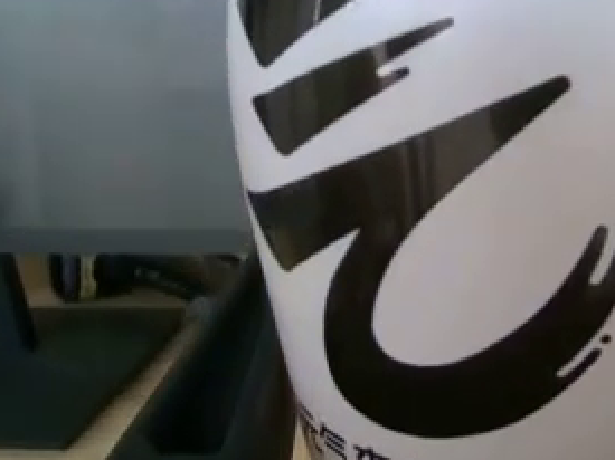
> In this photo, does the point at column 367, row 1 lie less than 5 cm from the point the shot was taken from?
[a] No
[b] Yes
a
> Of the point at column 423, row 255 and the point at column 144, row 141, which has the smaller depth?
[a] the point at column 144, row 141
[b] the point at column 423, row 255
b
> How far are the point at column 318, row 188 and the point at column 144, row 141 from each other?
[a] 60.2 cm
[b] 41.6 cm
b
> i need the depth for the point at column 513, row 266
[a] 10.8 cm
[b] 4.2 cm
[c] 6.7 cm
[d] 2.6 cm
c
